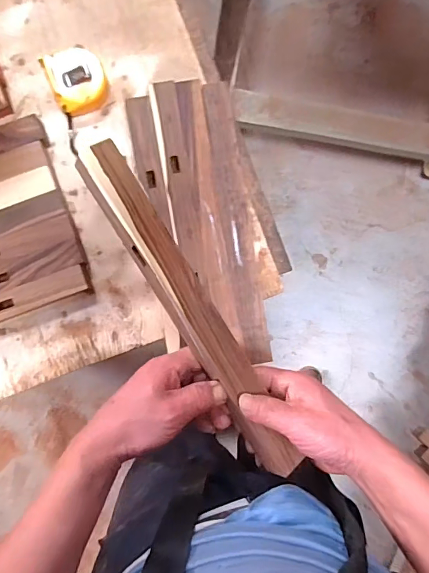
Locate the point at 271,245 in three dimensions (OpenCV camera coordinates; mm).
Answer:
(70, -51, 543)

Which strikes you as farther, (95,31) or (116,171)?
(95,31)

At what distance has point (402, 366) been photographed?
4.207 feet

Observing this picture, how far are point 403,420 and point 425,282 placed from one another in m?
0.411

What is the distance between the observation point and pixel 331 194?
1.274m

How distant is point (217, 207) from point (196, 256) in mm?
61

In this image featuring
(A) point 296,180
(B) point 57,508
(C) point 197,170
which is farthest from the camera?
(A) point 296,180

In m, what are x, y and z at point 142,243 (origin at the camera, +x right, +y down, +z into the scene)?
(-0.061, -0.035, 0.357)

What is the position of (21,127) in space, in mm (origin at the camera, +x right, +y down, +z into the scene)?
(-220, -181, 484)

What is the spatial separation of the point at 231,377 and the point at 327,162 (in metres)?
1.043

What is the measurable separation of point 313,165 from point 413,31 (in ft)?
1.691

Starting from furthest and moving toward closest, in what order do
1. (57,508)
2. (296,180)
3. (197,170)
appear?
(296,180) > (197,170) > (57,508)

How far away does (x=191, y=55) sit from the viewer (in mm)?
530

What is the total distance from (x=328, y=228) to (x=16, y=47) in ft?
3.147

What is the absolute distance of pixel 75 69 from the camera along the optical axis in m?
0.489

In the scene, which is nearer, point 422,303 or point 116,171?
point 116,171

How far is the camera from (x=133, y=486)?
592 millimetres

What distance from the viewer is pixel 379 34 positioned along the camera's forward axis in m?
1.328

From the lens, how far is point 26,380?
50.9 cm

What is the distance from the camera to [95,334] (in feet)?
1.693

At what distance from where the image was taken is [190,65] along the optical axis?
1.727ft

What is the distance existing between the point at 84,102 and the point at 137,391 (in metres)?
0.347
